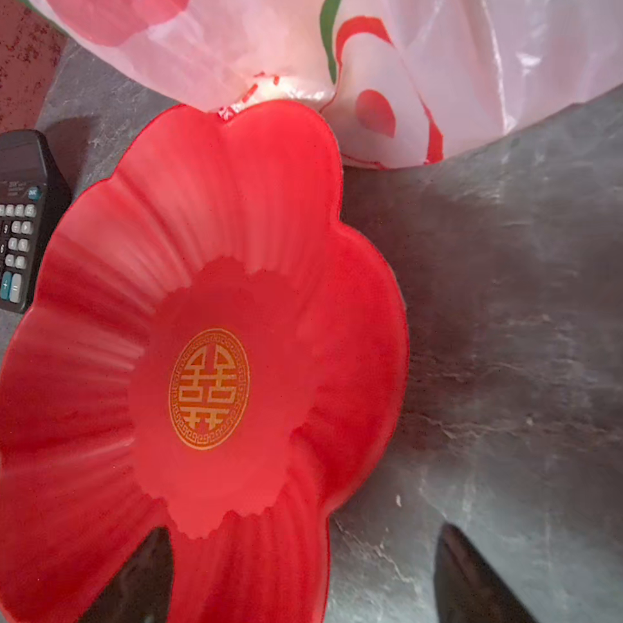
[INFO] the plastic bag at pixel (x=439, y=38) left-right offset from the jaws (cm; positive means right): 4.7
[INFO] the plastic bag at pixel (x=439, y=38) vertical displacement from gripper boresight, wrist camera (cm; count up as positive): 9.7
[INFO] tool tip to the plastic bag at pixel (x=439, y=38) along axis (cm): 9.5
